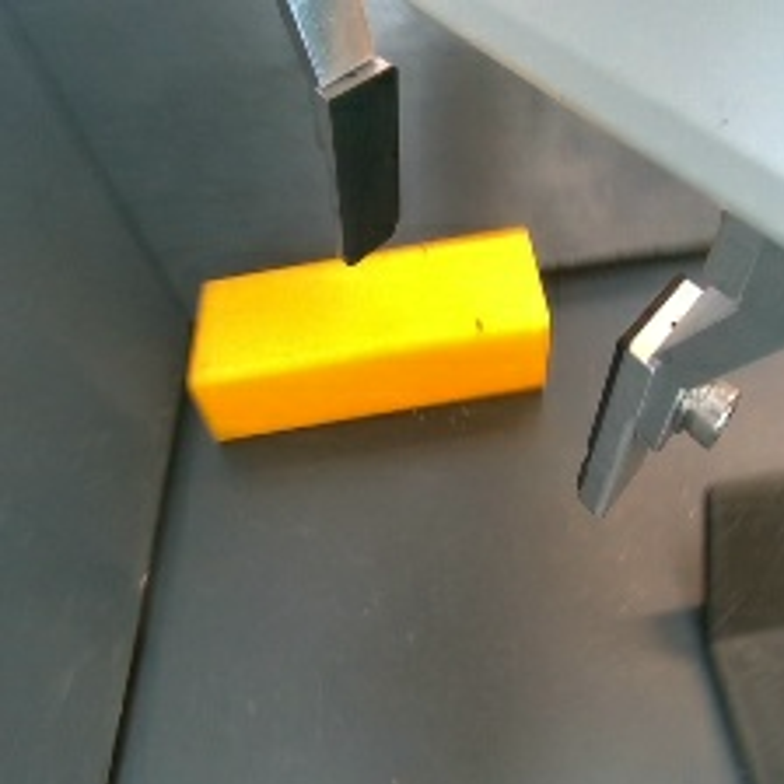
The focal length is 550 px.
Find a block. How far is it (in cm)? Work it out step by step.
Location: (446, 323)
Opposite edges: (190, 364), (545, 305)
Apparent size = √((545 - 190)² + (364 - 305)²) = 360 px
True size ≈ 14.9 cm
Distance from the camera = focal length · true size / apparent size = 550 · 14.9 / 360 = 22.8 cm
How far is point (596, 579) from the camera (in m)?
0.21
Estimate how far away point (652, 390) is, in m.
0.11
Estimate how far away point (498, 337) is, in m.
0.23
